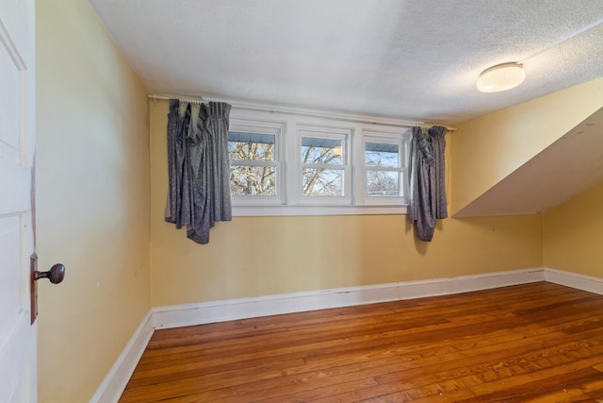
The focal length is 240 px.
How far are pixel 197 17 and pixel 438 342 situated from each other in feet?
9.20

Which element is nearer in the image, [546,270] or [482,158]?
[482,158]

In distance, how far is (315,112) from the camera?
255 cm

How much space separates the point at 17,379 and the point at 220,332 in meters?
1.78

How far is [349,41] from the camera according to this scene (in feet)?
4.77

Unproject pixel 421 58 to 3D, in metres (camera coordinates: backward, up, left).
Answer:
(-1.63, 0.96, -0.80)

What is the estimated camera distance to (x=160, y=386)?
60.3 inches

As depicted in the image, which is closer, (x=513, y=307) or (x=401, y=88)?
(x=401, y=88)

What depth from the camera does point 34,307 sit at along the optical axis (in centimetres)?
65

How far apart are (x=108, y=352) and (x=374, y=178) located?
2737 mm

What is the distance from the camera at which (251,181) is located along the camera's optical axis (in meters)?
2.50

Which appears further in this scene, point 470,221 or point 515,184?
point 470,221

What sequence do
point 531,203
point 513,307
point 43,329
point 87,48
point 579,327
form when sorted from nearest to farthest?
point 43,329 → point 87,48 → point 579,327 → point 513,307 → point 531,203

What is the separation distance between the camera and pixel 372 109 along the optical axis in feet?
8.39

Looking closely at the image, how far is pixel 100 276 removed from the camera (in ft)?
4.32

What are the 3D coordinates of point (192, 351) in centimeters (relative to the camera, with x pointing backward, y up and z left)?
(-189, -116, 84)

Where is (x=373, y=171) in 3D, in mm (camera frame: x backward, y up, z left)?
(-2908, 359, -858)

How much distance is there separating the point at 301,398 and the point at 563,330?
2.40 m

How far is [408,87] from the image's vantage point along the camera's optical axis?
2051 mm

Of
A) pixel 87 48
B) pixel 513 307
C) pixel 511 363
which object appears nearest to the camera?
pixel 87 48

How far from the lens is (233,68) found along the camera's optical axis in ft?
5.82

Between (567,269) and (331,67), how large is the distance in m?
4.13

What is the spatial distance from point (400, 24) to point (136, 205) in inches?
82.9
